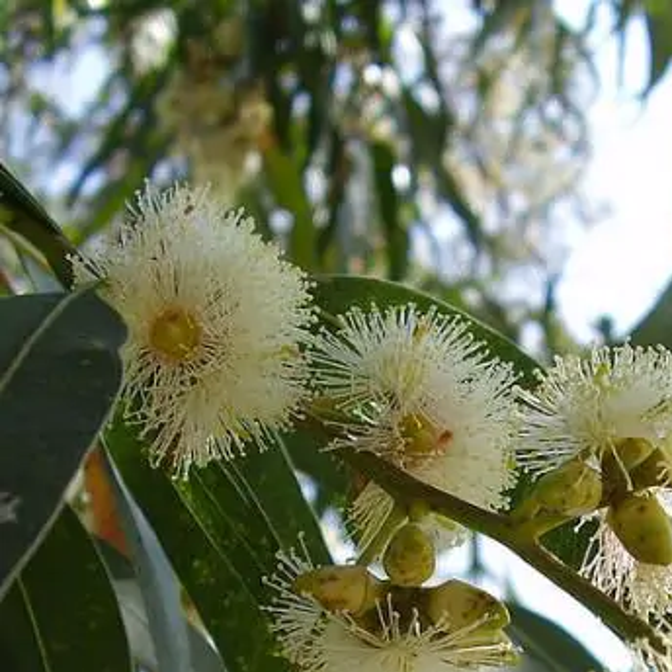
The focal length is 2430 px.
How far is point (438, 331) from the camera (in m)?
0.250
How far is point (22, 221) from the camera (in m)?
0.264
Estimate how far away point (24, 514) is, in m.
0.182
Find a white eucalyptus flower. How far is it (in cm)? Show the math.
Position in the image: (202, 325)
Edges: (167, 190), (237, 452)
Apparent span = √((237 − 167)² + (452 − 190)²) = 271 px
Actual span ≈ 2.7 cm
Depth = focal length × actual span / apparent span = 2430 × 2.7 / 271 = 24.2 cm
